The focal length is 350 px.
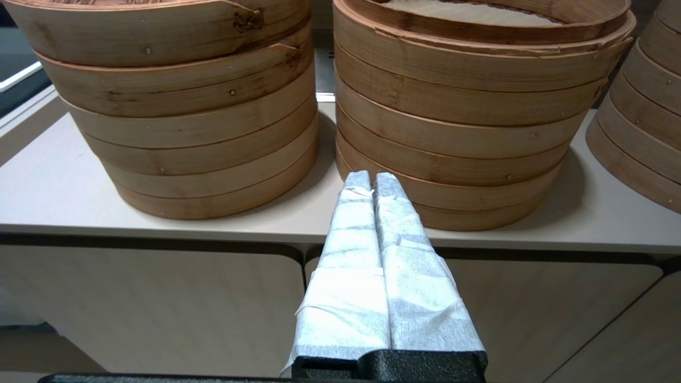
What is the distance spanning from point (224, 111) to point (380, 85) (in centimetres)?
13.2

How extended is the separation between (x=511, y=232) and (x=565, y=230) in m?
0.057

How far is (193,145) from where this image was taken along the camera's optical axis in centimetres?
30.3

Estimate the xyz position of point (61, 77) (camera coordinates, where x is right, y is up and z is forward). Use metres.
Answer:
(-0.215, 0.092, 0.263)

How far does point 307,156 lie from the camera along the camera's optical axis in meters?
0.398

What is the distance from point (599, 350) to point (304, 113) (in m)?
0.529

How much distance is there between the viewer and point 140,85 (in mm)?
259

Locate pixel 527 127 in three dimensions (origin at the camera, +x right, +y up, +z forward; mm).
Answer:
(149, 56, 276)

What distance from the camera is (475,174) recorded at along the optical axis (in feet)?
1.003

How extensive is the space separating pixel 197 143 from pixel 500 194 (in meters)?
0.280

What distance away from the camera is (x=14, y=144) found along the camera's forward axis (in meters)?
0.455

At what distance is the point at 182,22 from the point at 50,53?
11.0 centimetres

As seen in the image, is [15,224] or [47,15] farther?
[15,224]

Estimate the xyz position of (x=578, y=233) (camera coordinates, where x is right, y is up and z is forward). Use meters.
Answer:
(0.243, -0.038, 0.354)

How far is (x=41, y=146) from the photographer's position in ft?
1.532

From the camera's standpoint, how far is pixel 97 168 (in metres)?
0.432

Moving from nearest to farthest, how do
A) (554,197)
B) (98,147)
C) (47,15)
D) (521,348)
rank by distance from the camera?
(47,15), (98,147), (554,197), (521,348)

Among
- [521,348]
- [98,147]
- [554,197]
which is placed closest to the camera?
[98,147]

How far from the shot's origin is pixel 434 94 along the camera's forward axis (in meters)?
0.264

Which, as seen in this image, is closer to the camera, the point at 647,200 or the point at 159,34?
the point at 159,34

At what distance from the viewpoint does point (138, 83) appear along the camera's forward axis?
0.845 ft

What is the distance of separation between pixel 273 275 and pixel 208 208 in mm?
106

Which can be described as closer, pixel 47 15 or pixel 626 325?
pixel 47 15
